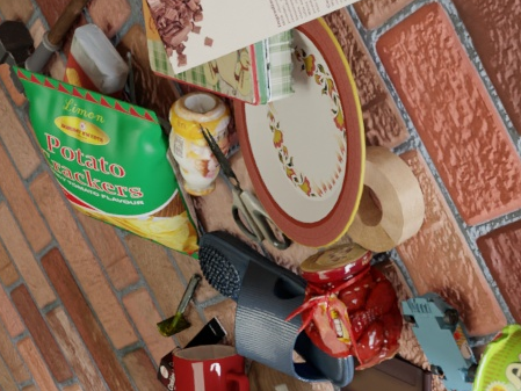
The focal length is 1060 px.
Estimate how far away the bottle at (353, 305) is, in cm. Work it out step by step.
Edges: (357, 243), (358, 368)
Actual size parallel to the image plane ≈ 11.9 cm
Apparent size = √((358 − 357)² + (368 − 243)²) = 125 px
Depth = focal length × actual size ÷ apparent size = 1060 × 11.9 ÷ 125 = 100.9 cm
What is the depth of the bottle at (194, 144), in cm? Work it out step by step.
Edges: (199, 92), (199, 196)
Actual size parallel to the image plane ≈ 11.0 cm
Apparent size = 196 − 92 = 104 px
Depth = focal length × actual size ÷ apparent size = 1060 × 11.0 ÷ 104 = 112.1 cm
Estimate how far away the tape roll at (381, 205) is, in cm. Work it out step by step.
Edges: (383, 147), (383, 252)
Actual size parallel to the image plane ≈ 9.5 cm
Apparent size = 252 − 147 = 105 px
Depth = focal length × actual size ÷ apparent size = 1060 × 9.5 ÷ 105 = 95.9 cm
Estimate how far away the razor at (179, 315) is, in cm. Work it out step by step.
Edges: (201, 276), (160, 333)
Actual size parallel to the image plane ≈ 8.8 cm
Apparent size = √((201 − 160)² + (333 − 276)²) = 70 px
Depth = focal length × actual size ÷ apparent size = 1060 × 8.8 ÷ 70 = 133.3 cm
